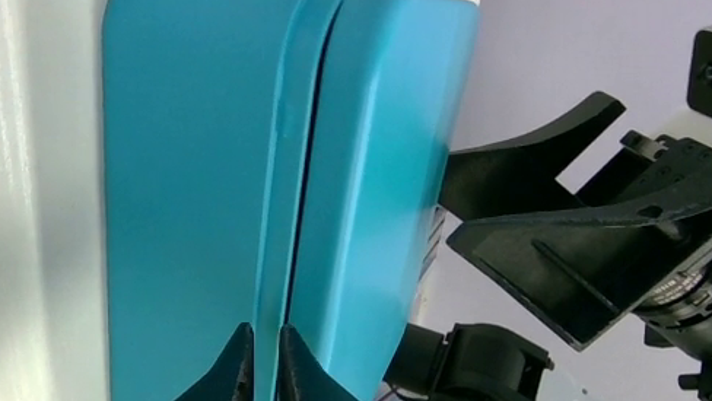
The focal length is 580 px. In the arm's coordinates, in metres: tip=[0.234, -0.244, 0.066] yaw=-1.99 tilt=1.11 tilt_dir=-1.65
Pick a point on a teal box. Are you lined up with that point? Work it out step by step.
Teal box: pixel (280, 104)
Where the gripper would land if lowered vertically: (147, 297)
Offset right in the image ≈ 0.015 m
Offset up in the image ≈ 0.057 m
Image right, in the arm's axes = (cos(yaw), sin(yaw)) = (cos(-1.99), sin(-1.99)) = (-0.407, -0.913)
Image up, in the arm's axes = (-sin(yaw), cos(yaw)) = (0.913, -0.407)
Move = offset right * image right + offset up * image up = 0.015 * (-0.407, -0.913) + 0.057 * (0.913, -0.407) = (0.046, -0.037) m
Goal = tip + move = (0.234, -0.244) + (0.046, -0.037) = (0.280, -0.281) m
Length of the move = sqrt(0.046^2 + (-0.037)^2) = 0.059 m
Lined up (within 0.02 m)? 0.059 >= 0.02, so no
